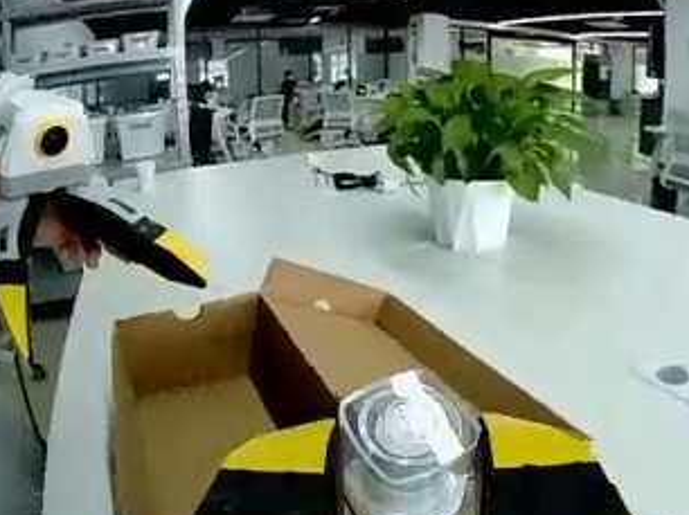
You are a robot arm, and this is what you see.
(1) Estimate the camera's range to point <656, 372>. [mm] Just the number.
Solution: 419
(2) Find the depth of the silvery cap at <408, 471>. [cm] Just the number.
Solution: 9.6
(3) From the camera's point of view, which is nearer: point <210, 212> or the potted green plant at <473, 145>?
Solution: potted green plant at <473, 145>
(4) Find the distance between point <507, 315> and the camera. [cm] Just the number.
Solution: 57.7
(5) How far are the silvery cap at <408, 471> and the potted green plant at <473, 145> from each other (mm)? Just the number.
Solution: 666
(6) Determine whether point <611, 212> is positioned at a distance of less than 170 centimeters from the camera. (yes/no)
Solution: yes
